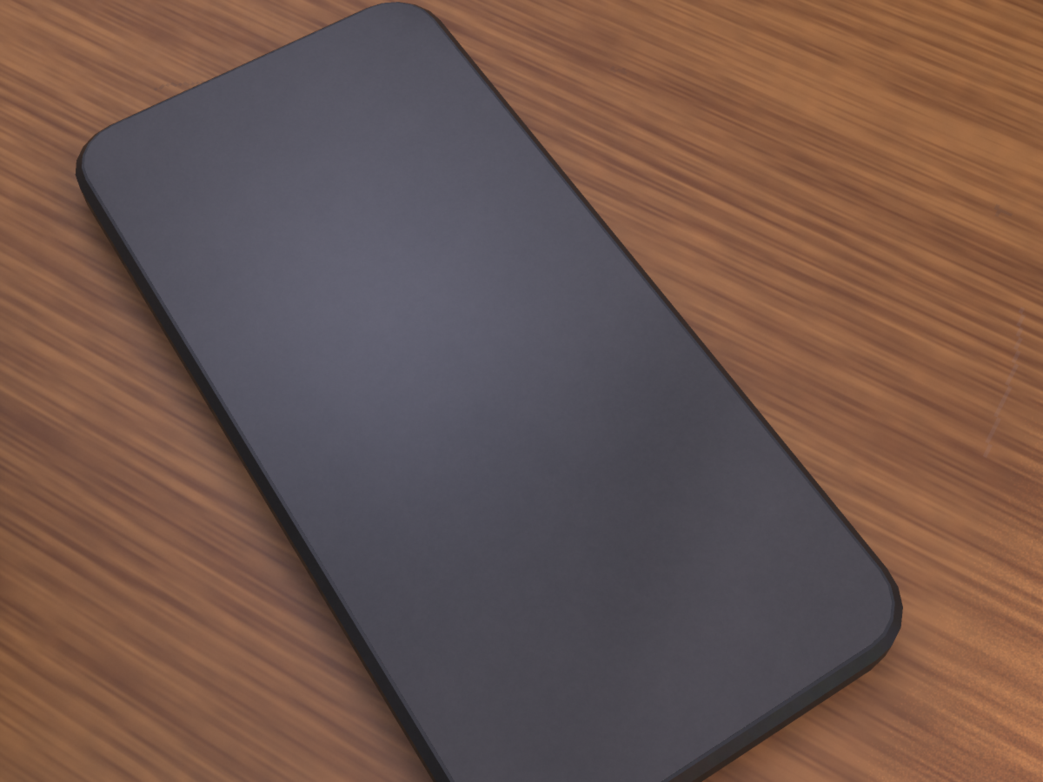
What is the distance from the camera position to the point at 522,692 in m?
0.207

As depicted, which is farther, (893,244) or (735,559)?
(893,244)

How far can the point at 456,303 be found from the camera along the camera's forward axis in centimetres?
24.0

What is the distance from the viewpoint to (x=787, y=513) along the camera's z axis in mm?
221

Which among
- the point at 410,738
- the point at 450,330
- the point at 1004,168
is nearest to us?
the point at 410,738

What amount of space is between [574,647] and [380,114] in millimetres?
106

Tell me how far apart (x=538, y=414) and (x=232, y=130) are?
79mm

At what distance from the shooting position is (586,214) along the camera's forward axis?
0.816 feet

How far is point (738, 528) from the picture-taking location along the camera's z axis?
21.9 cm

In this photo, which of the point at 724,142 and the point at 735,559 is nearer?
the point at 735,559

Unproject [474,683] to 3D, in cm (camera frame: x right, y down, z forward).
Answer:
(-0.7, 4.2, 20.8)

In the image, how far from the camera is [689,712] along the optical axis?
20.5 centimetres

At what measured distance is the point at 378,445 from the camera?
227 millimetres

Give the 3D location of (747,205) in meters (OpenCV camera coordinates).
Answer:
(0.040, -0.033, 0.260)

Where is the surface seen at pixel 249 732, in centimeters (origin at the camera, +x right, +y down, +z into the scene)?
(-4.0, 5.0, 21.3)

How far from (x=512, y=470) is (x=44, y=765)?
8.1 cm

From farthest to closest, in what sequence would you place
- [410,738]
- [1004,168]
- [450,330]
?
[1004,168] > [450,330] > [410,738]

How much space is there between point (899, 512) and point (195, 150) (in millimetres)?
135

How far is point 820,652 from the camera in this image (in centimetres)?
21.0

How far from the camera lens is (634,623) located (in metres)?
0.212

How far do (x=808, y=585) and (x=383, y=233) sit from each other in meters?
0.092

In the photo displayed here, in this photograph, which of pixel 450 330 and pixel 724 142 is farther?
pixel 724 142
